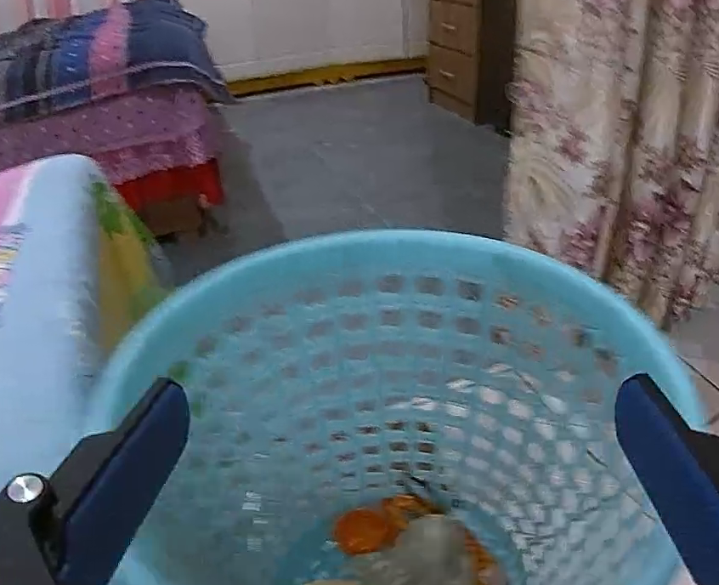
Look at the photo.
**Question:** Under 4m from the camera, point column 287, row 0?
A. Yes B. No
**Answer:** A. Yes

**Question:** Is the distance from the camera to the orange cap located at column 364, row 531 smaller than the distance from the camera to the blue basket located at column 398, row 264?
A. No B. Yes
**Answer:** A. No

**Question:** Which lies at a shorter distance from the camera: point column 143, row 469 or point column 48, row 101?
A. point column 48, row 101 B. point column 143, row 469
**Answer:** B. point column 143, row 469

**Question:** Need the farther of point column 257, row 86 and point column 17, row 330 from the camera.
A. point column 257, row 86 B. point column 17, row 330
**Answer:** A. point column 257, row 86

